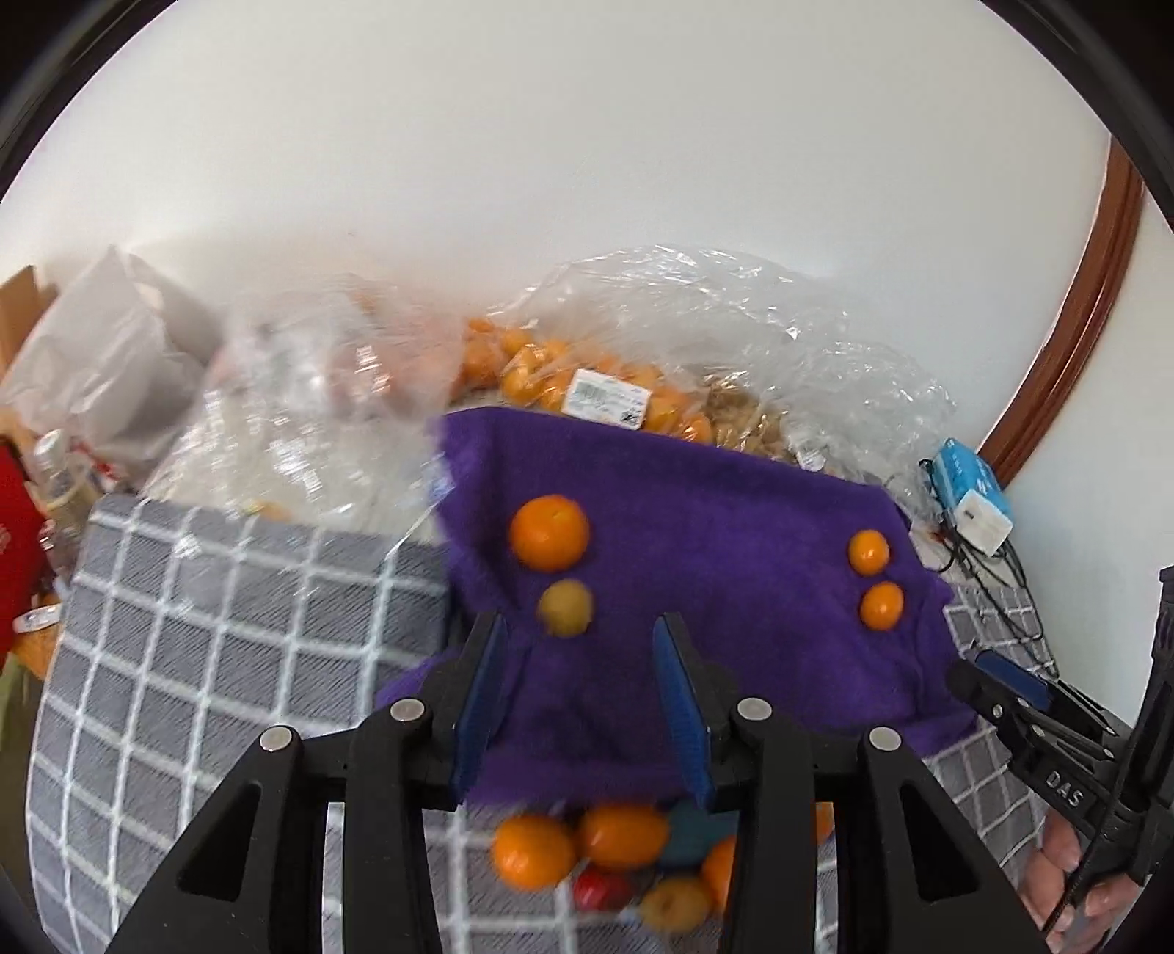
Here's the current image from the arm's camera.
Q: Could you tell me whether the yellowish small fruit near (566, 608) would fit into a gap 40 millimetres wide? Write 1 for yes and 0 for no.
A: 1
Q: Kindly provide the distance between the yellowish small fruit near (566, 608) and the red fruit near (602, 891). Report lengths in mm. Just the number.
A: 127
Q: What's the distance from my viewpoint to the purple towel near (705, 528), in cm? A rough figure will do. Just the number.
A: 28
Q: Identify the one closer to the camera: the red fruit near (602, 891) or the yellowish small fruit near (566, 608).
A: red fruit
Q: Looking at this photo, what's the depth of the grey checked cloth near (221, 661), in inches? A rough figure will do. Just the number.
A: 6
